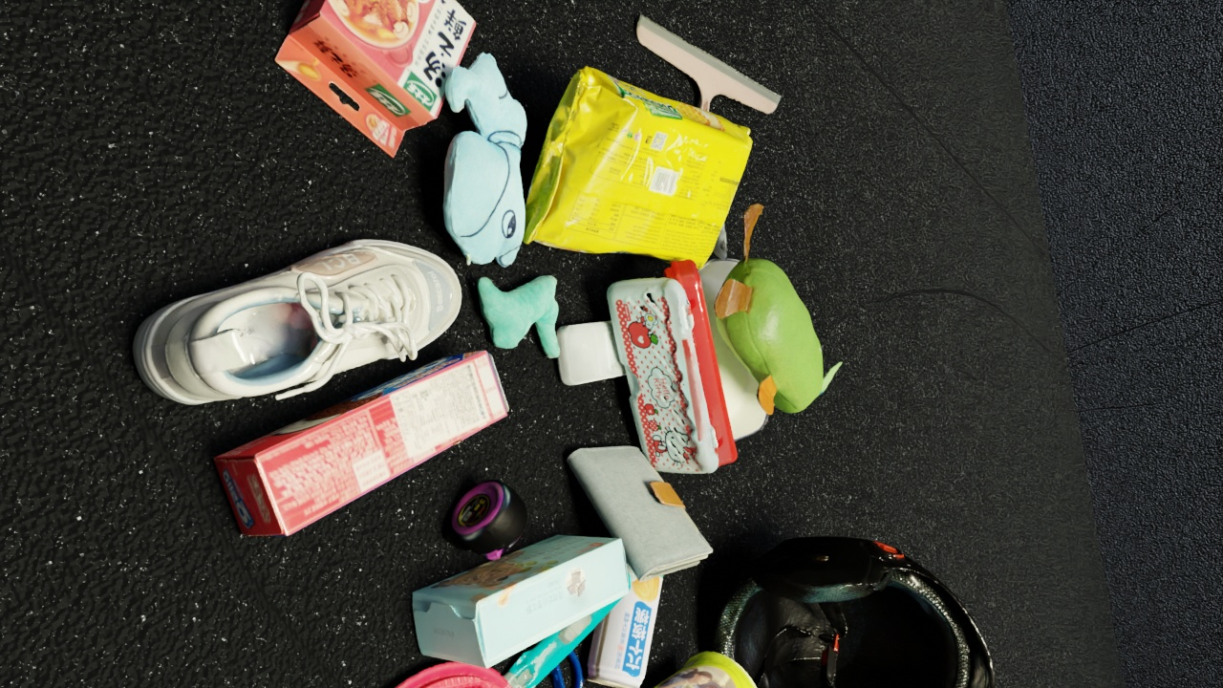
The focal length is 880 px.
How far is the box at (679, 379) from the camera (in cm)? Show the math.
Endpoints: (671, 264), (714, 472)
Actual size ~ 20.4 cm
Apparent size = sqrt((714 - 671)**2 + (472 - 264)**2) = 212 px
Distance = focal length * actual size / apparent size = 880 * 20.4 / 212 = 84.7 cm
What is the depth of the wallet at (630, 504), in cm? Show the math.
Endpoints: (602, 447), (678, 571)
Actual size ~ 13.4 cm
Apparent size = sqrt((678 - 602)**2 + (571 - 447)**2) = 145 px
Distance = focal length * actual size / apparent size = 880 * 13.4 / 145 = 81.3 cm
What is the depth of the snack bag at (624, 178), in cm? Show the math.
Endpoints: (542, 148), (727, 217)
Actual size ~ 18.3 cm
Apparent size = sqrt((727 - 542)**2 + (217 - 148)**2) = 197 px
Distance = focal length * actual size / apparent size = 880 * 18.3 / 197 = 81.7 cm
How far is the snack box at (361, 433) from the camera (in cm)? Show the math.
Endpoints: (229, 503), (502, 384)
Actual size ~ 20.8 cm
Apparent size = sqrt((502 - 229)**2 + (503 - 384)**2) = 298 px
Distance = focal length * actual size / apparent size = 880 * 20.8 / 298 = 61.4 cm
